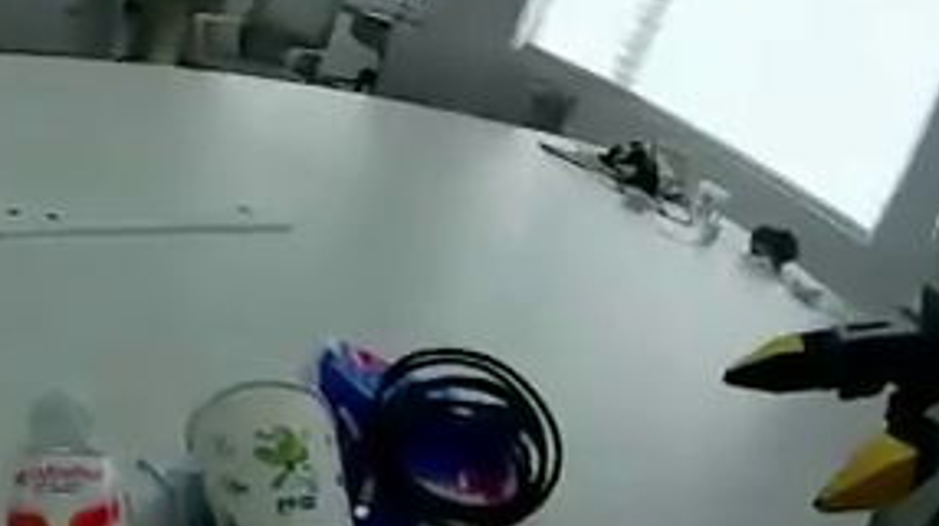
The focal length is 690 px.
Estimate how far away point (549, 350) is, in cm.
62.8
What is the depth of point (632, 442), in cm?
54.0
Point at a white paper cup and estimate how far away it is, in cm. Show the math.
Position in the image: (264, 438)
Opposite edges: (215, 514), (339, 470)
Size in the image = sqrt((339 - 215)^2 + (514 - 470)^2) = 132 px
Actual size: about 5.5 cm
Depth = focal length * actual size / size in the image = 690 * 5.5 / 132 = 28.8 cm
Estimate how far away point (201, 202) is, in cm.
63.8
